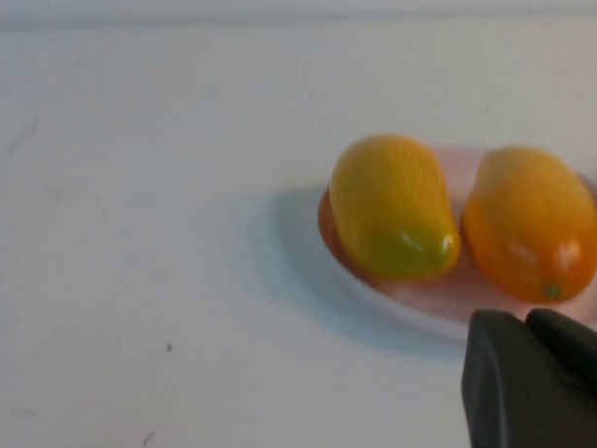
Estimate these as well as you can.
From the surface at (328, 157), how far is the pink plate at (439, 299)? No need to be exact. Don't use digits. Answer: seventeen centimetres
Give me the depth of the pink plate at (439, 299). No need to be exact. Don't use digits. Answer: thirty-one centimetres
Which object, the surface at (318, 27) or the surface at (483, 272), has more distance to the camera? Answer: the surface at (318, 27)
Check whether the distance from the camera to the surface at (175, 241) is below 20 centimetres. (Y/N) Answer: N
Is the surface at (328, 157) nearer to the point the photo was taken from than the surface at (228, 435)? (Y/N) Answer: N
